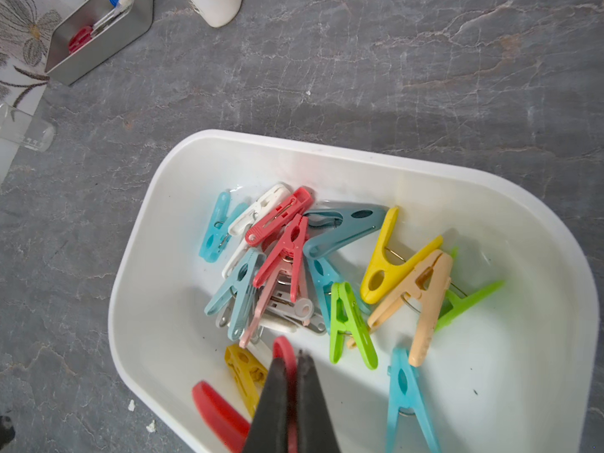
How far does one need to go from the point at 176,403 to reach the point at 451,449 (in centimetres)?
15.5

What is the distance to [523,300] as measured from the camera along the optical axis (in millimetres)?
155

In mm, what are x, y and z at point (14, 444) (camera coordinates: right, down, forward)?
(-327, 230, 314)

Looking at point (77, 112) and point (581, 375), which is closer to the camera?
point (581, 375)

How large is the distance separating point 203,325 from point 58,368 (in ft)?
0.71

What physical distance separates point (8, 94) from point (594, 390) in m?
0.78

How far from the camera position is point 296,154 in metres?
0.16

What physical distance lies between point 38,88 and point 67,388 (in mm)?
505

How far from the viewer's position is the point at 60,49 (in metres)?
0.43

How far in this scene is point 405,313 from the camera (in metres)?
0.18

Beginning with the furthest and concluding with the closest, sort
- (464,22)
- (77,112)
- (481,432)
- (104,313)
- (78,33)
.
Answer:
(78,33)
(77,112)
(104,313)
(464,22)
(481,432)

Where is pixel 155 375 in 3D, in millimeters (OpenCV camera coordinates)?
(-96, 91, 184)

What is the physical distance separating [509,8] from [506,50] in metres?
0.03

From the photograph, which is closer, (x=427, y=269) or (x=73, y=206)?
(x=427, y=269)

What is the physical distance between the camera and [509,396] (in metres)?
0.15

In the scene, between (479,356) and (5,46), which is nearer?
(479,356)

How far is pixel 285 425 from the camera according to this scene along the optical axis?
0.242 feet

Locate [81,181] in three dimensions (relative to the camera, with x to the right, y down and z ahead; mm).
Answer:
(-299, -57, 365)

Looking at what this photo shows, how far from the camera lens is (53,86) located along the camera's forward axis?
1.497ft

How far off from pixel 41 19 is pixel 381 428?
74.3 cm

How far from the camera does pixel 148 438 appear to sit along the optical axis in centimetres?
24.4

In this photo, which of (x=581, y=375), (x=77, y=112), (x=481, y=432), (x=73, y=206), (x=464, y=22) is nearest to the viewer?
(x=581, y=375)

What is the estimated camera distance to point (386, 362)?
182 mm
